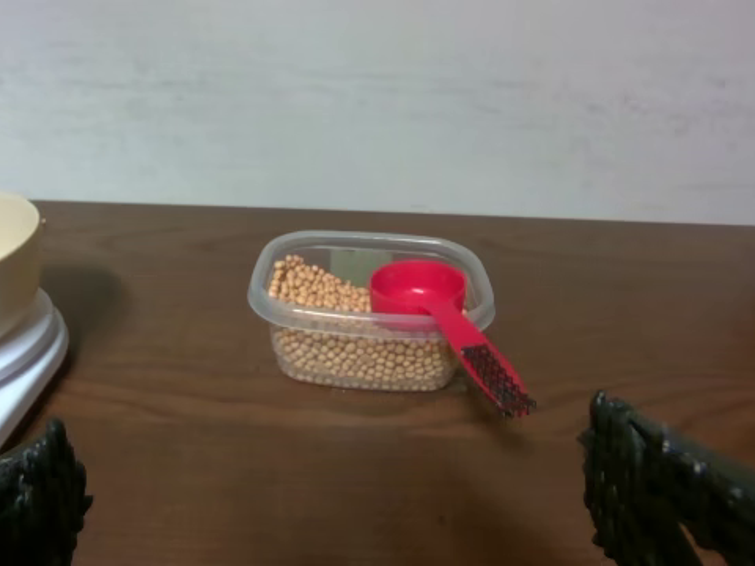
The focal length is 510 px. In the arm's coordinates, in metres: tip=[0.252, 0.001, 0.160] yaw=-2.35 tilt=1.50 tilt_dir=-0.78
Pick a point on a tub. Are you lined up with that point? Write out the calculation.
Tub: at (371, 319)
Going straight down, the gripper lands: below the image
Error right in the image: about 0.034 m
Error up in the image: about 0.188 m
Image right, in the arm's axes = (cos(yaw), sin(yaw)) = (cos(-2.35), sin(-2.35)) = (-0.703, -0.711)
Image up, in the arm's axes = (-sin(yaw), cos(yaw)) = (0.711, -0.703)
Move = error right * image right + error up * image up = 0.034 * (-0.703, -0.711) + 0.188 * (0.711, -0.703) = (0.110, -0.156) m
New position = tip + move = (0.252, 0.001) + (0.110, -0.156) = (0.362, -0.155) m
Distance to move = sqrt(0.110^2 + (-0.156)^2) = 0.191 m
Lined up (within 0.02 m)? 0.191 >= 0.02, so no
